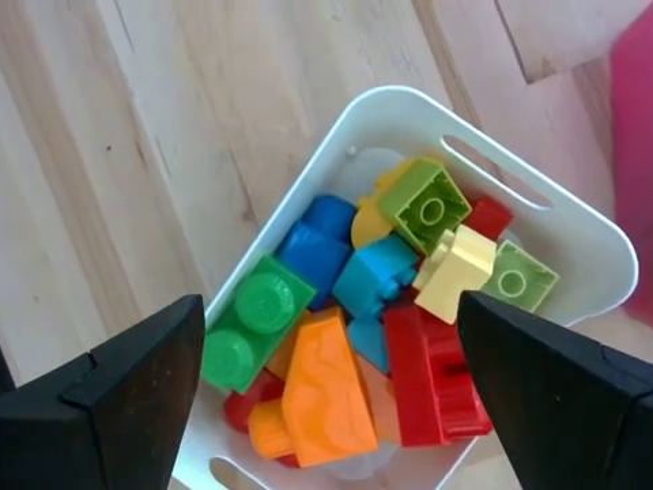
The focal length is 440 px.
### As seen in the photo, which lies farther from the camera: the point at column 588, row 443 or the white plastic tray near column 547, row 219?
The white plastic tray near column 547, row 219.

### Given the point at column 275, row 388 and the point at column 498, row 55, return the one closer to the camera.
The point at column 275, row 388.

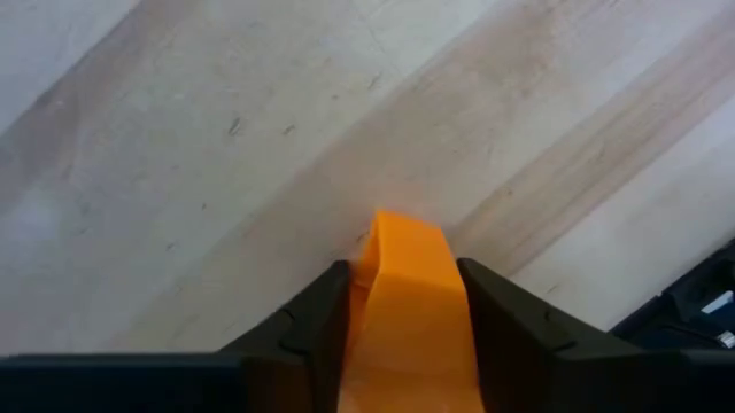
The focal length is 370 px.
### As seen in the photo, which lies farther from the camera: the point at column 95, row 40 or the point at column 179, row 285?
The point at column 179, row 285.

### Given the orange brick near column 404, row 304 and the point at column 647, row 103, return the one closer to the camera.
The orange brick near column 404, row 304.

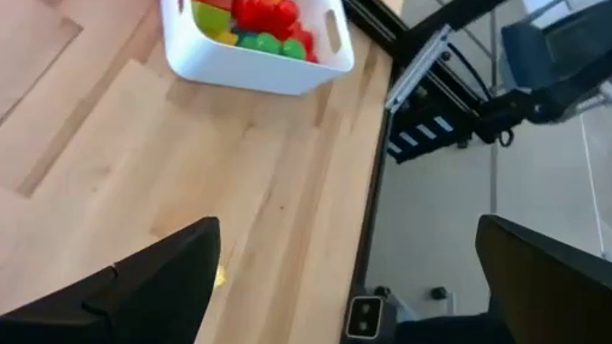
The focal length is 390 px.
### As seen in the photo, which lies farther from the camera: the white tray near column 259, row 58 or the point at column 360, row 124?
The point at column 360, row 124.

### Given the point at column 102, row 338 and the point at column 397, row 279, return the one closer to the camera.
The point at column 102, row 338.

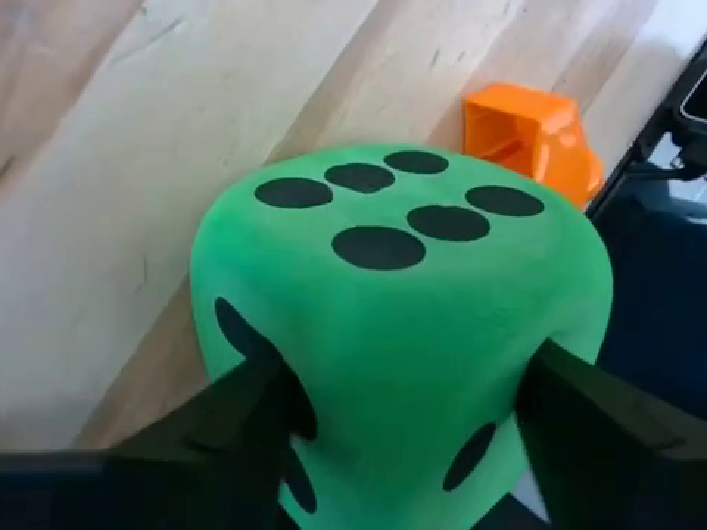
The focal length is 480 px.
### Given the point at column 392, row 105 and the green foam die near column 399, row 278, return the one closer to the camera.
The green foam die near column 399, row 278.

